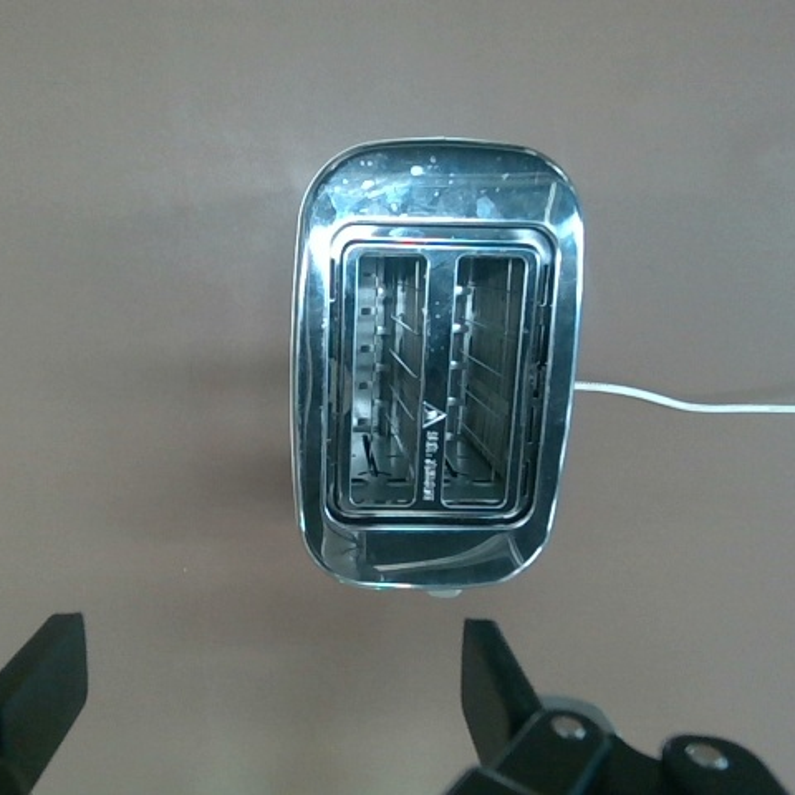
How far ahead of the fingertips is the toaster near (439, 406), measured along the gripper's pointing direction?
19.1 cm
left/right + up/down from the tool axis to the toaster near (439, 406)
Right: 7.7 cm and up: 3.4 cm
